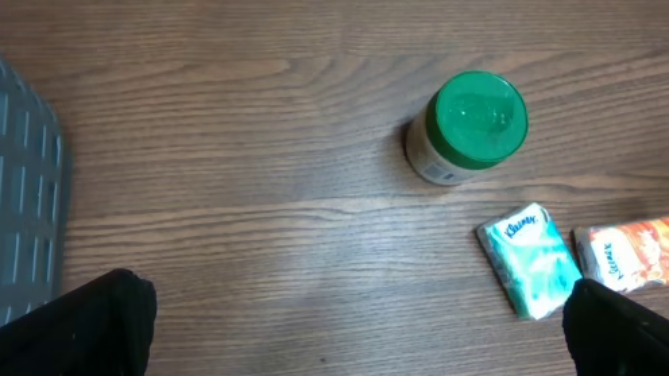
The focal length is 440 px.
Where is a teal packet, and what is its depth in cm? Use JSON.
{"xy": [532, 259], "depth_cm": 32.5}
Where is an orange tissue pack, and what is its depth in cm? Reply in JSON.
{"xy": [630, 254], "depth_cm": 33.4}
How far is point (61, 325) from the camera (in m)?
0.07
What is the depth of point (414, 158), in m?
0.34
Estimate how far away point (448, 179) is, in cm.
33.4
